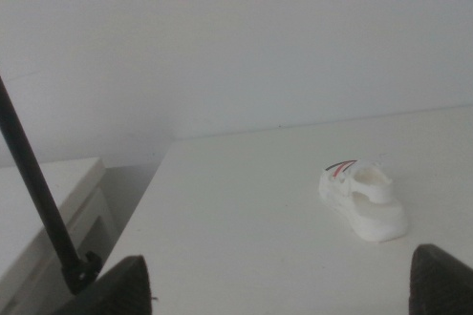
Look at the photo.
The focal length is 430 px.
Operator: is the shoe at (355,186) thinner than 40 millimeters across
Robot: no
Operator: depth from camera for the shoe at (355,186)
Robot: 381 millimeters
